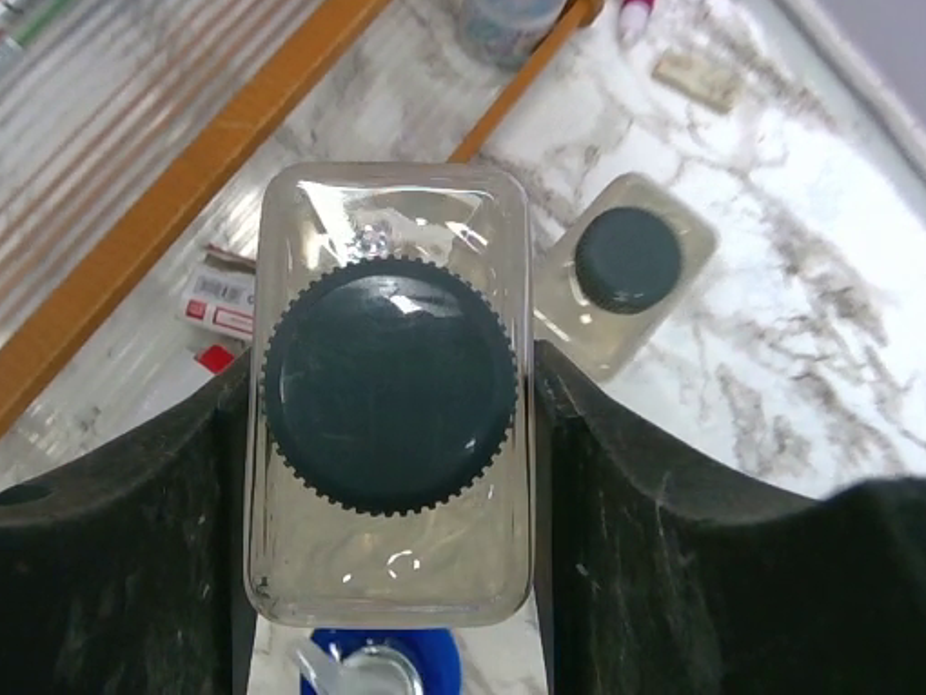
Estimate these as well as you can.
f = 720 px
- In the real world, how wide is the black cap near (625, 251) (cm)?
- 3.5 cm.
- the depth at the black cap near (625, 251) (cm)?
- 23.8 cm.
